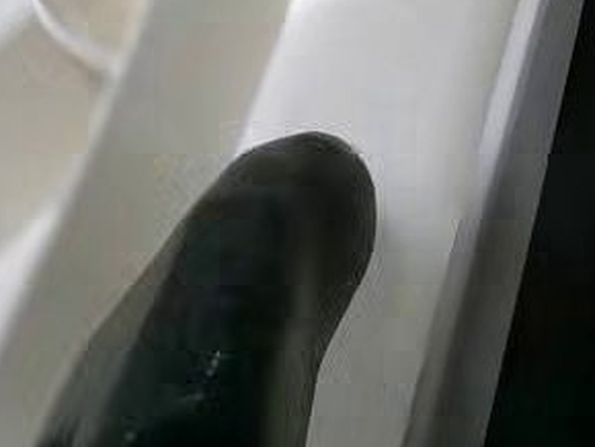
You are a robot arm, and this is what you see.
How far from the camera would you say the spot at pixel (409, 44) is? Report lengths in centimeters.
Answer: 13.5 cm
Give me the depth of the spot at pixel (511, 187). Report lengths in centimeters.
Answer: 10.6 cm
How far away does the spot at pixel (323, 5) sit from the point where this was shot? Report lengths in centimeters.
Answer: 14.5 cm
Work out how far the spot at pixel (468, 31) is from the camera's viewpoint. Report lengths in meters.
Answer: 0.130 m
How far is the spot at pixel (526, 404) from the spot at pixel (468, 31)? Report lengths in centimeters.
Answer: 6.0 cm
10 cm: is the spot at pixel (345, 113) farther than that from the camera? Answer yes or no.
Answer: yes
